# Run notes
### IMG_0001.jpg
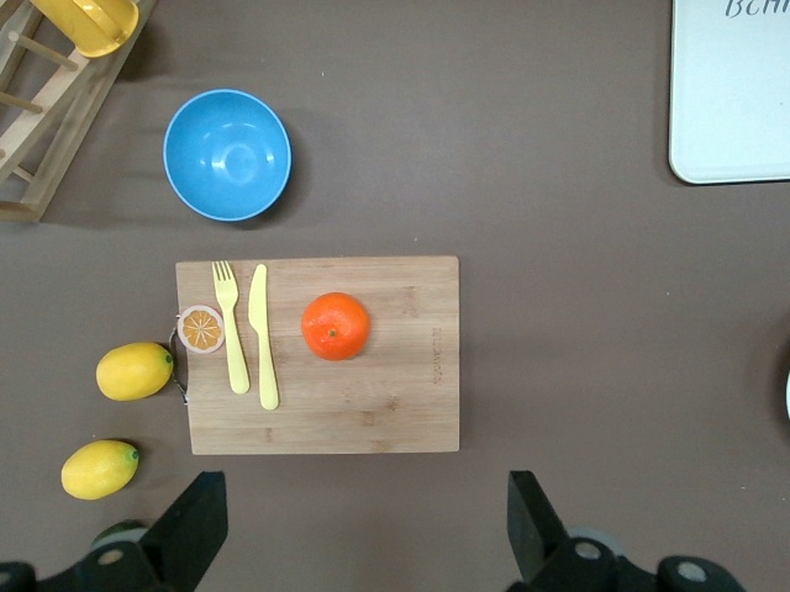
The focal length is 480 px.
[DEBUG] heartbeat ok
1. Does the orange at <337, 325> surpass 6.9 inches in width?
nope
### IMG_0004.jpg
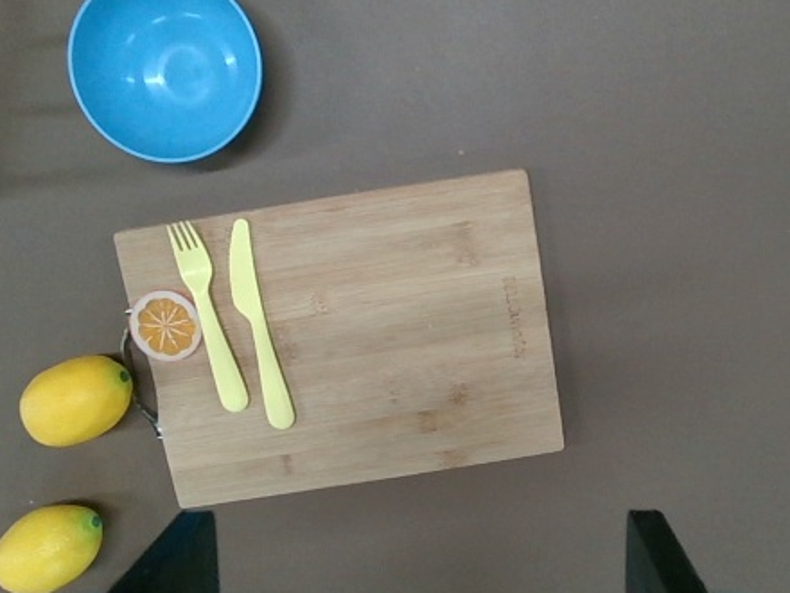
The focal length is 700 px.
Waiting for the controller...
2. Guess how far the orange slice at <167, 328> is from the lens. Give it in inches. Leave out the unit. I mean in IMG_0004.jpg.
21.7
